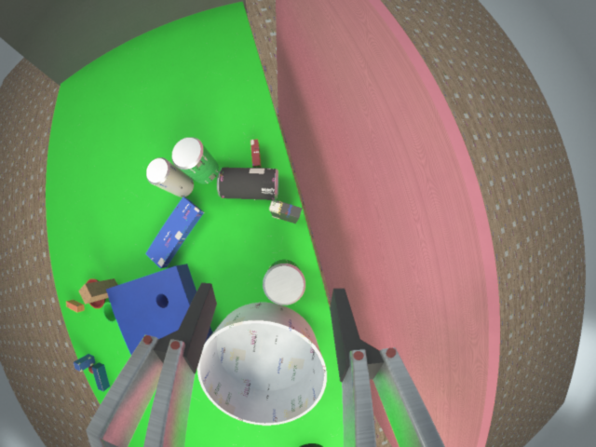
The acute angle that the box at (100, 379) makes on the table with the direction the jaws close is 89°.
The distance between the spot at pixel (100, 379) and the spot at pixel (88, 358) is 6.8 cm.
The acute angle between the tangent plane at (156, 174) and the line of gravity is 90°.
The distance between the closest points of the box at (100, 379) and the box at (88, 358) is 1.6 cm.
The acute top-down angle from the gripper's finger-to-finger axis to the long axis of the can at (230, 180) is 1°.
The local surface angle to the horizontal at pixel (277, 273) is 1°.
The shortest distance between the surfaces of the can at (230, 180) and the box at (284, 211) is 1.5 cm.
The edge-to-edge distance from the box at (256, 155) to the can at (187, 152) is 8.1 cm.
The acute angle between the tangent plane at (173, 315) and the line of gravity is 90°.
